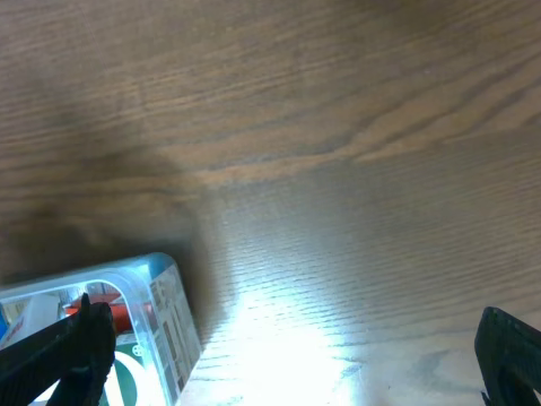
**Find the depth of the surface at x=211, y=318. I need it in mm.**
Around 344mm

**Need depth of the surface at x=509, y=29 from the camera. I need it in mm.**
Around 278mm

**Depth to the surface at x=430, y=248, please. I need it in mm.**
Around 308mm

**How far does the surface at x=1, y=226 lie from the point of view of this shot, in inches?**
Around 14.3in

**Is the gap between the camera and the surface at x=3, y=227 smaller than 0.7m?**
Yes

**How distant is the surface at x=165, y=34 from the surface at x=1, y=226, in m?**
Around 0.238m

